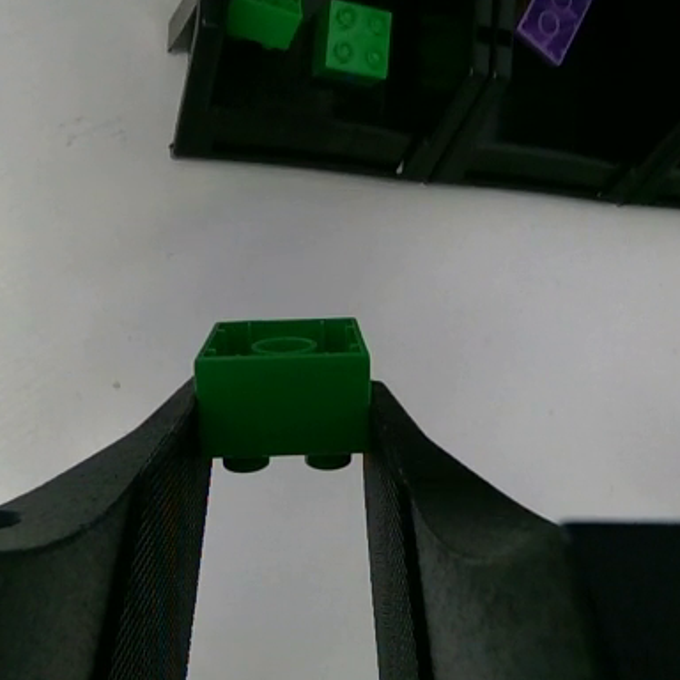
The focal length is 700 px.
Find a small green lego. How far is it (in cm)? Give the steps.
Position in the image: (284, 388)
Edge pixels: (196, 393), (371, 384)
Apparent size = √((371 − 196)² + (393 − 384)²) = 175 px
True size ≈ 3.3 cm
Depth = focal length × true size / apparent size = 700 × 3.3 / 175 = 13.2 cm
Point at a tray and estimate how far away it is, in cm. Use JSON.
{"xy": [339, 149], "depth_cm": 31.2}
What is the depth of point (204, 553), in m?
0.337
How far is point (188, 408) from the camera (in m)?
0.122
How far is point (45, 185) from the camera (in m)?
0.300
